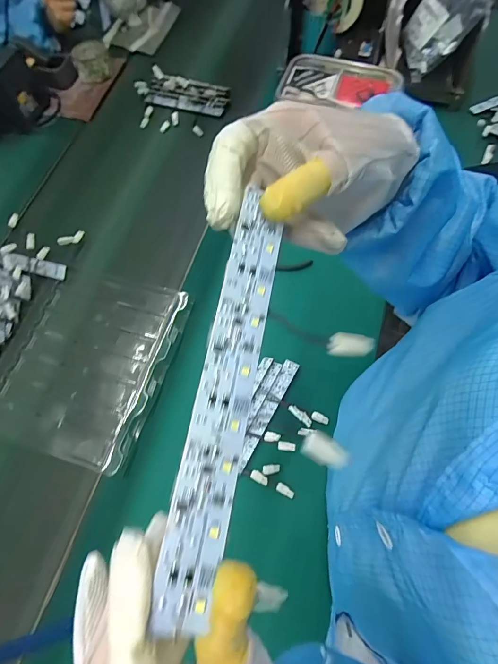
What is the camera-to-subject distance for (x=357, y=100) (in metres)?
0.73

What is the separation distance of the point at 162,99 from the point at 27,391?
0.71 meters

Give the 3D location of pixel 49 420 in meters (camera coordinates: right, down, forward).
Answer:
(-0.317, 0.140, 0.575)

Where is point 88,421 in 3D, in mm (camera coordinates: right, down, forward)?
(-257, 143, 577)

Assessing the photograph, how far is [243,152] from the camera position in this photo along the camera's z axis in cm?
18.5

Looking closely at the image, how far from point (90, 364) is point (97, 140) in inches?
21.26

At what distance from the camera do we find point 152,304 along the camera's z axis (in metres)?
0.64

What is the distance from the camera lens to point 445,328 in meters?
0.30

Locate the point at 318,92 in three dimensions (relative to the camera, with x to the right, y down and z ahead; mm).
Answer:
(140, -486, 731)

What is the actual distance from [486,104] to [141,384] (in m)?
0.93

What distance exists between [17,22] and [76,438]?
1.06 meters

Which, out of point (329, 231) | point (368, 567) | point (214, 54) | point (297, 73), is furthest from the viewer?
point (214, 54)

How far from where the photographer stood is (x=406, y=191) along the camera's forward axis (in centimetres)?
23.5

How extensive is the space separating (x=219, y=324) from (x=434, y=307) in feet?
0.81

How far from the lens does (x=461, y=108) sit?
31.97 inches

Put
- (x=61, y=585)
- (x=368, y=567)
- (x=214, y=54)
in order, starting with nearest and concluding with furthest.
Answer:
(x=368, y=567) < (x=61, y=585) < (x=214, y=54)

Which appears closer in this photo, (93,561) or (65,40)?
(93,561)

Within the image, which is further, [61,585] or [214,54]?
[214,54]

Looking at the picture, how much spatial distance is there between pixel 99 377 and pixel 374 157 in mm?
547

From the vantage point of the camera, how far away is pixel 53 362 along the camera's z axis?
2.009 feet

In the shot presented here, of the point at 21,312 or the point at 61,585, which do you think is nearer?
the point at 61,585

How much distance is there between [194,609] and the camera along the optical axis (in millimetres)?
128

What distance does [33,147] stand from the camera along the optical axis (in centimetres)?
85.9
